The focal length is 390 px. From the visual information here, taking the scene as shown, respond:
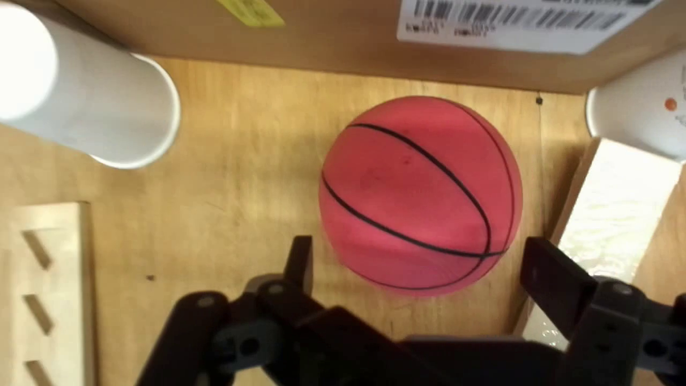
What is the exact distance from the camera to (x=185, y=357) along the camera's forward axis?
87 mm

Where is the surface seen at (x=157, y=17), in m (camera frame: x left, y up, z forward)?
(0.109, 0.104, 0.230)

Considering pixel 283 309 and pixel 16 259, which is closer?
pixel 283 309

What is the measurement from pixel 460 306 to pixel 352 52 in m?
0.198

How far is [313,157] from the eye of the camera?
30.4cm

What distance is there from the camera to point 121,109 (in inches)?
10.10

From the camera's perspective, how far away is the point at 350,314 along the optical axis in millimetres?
96

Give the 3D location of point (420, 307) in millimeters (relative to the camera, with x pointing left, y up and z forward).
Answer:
(-57, -85, 297)

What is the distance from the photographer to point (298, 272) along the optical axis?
12.7 cm

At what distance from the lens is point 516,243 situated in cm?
29.5

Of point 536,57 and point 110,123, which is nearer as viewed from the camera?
point 536,57

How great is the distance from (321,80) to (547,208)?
196mm

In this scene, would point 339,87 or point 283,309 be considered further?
point 339,87

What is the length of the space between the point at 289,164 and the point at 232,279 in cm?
10.0

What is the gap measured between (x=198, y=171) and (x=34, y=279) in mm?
147

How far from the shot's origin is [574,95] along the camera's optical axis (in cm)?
29.4

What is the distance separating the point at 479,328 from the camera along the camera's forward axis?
29.4 centimetres

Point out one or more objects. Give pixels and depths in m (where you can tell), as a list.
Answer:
- wooden table (225, 230): 0.307 m
- cardboard box (321, 42): 0.240 m
- slotted wooden rack (59, 279): 0.299 m
- basketball (420, 195)
- pale block (616, 208): 0.255 m
